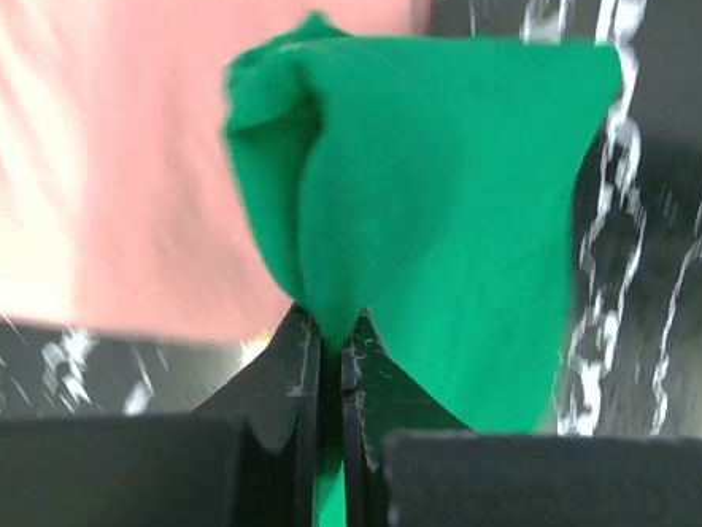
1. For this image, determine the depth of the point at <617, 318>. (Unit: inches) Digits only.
13.2
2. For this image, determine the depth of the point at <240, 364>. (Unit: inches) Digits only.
13.8
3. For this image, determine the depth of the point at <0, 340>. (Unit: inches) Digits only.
14.1
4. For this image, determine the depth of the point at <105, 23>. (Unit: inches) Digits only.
11.5
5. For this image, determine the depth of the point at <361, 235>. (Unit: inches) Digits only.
5.0
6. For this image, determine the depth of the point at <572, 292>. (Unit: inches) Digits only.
13.2
